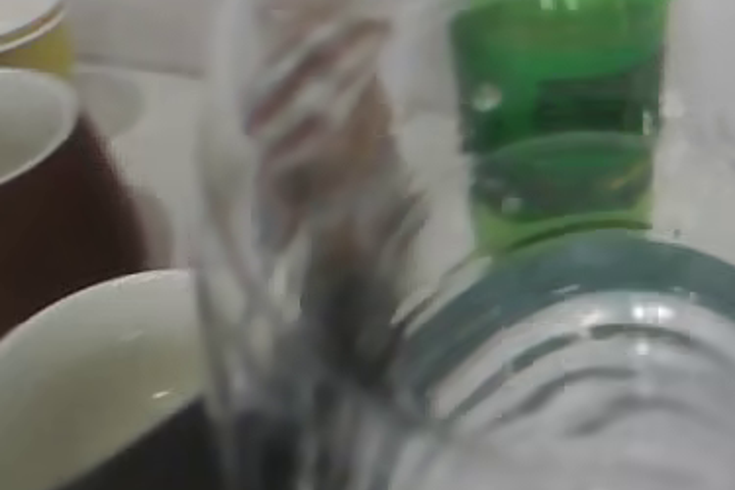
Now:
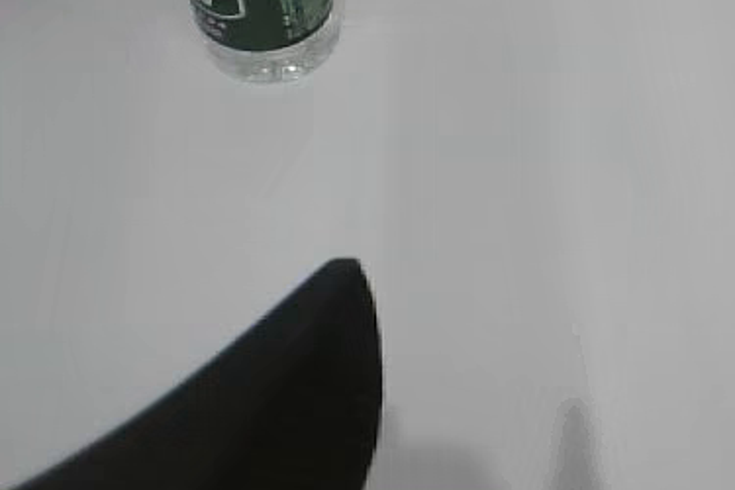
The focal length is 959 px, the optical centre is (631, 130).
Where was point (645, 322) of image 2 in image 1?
out of view
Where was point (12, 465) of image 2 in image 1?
out of view
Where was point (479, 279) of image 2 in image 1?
out of view
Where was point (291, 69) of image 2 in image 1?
out of view
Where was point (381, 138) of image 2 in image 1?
out of view
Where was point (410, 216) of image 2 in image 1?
out of view
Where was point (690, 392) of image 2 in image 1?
out of view
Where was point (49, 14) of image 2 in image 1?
out of view
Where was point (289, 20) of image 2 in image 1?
out of view
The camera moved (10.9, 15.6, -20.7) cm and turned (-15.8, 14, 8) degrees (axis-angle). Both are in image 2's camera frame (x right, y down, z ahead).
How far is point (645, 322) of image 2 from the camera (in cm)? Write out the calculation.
Match in image 1: out of view, so can't triangulate
Depth ≈ 38.3 cm
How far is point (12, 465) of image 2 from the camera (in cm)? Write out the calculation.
Match in image 1: out of view, so can't triangulate
Depth ≈ 32.9 cm
